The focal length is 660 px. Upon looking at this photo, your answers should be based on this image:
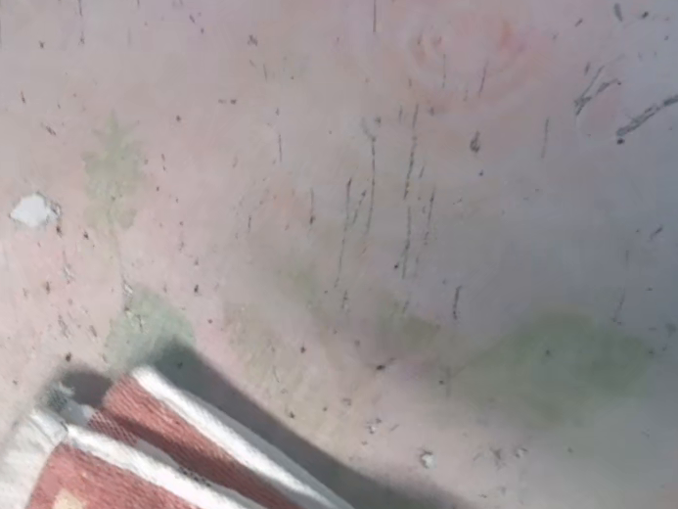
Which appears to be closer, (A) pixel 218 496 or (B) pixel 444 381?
(A) pixel 218 496

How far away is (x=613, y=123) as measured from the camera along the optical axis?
0.225 m

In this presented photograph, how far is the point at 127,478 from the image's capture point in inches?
7.42

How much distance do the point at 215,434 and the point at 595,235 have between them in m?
0.121

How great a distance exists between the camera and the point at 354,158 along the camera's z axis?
0.218 meters

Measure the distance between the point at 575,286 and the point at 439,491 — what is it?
6.7 centimetres

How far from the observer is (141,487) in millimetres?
188

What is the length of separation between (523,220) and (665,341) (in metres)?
0.048

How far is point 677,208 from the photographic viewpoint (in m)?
0.223

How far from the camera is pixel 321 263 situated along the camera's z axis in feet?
0.700

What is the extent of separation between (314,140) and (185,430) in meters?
0.093

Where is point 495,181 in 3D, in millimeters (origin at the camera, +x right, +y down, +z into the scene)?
(42, -18, 220)

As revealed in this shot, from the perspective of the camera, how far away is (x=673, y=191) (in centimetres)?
22.4

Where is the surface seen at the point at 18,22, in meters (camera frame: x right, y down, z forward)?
(-0.107, -0.075, 0.214)

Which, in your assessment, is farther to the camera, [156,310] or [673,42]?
[673,42]

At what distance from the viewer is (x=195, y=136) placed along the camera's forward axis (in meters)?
0.214

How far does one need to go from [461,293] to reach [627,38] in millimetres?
79

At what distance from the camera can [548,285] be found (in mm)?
218

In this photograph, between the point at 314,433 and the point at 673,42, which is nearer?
the point at 314,433

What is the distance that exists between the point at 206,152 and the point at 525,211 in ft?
0.311

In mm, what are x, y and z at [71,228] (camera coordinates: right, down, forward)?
(-87, -9, 207)
